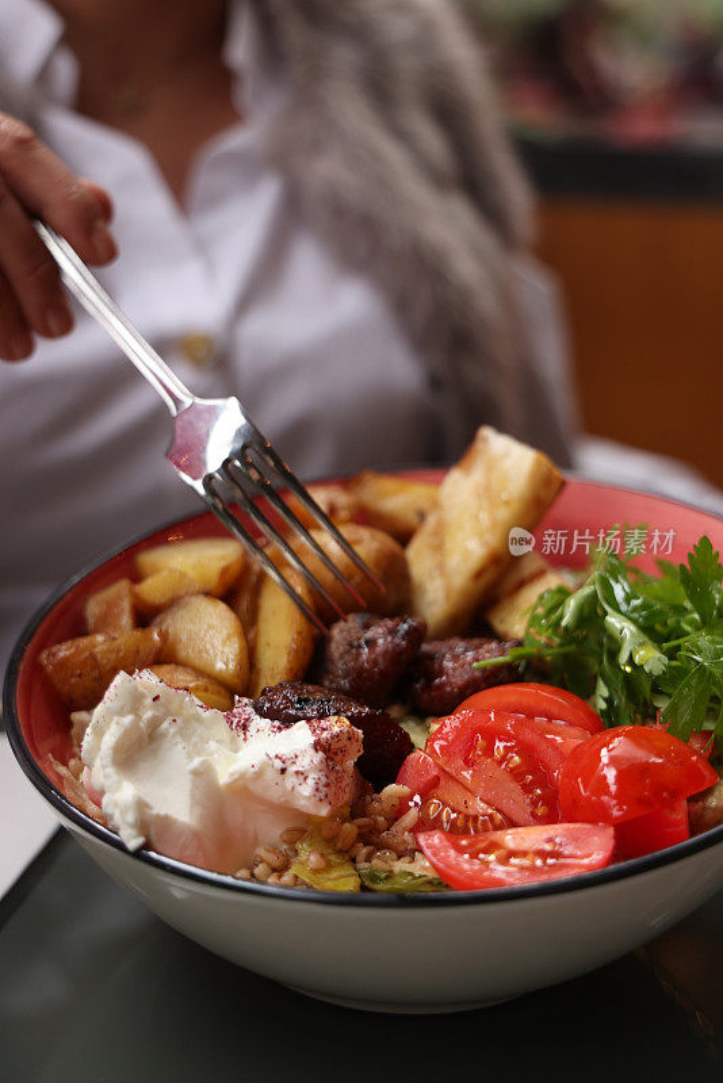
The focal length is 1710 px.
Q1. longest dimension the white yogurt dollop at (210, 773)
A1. ~0.064 meters

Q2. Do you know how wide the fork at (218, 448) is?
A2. ~0.026 meters

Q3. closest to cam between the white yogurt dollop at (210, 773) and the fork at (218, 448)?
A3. the white yogurt dollop

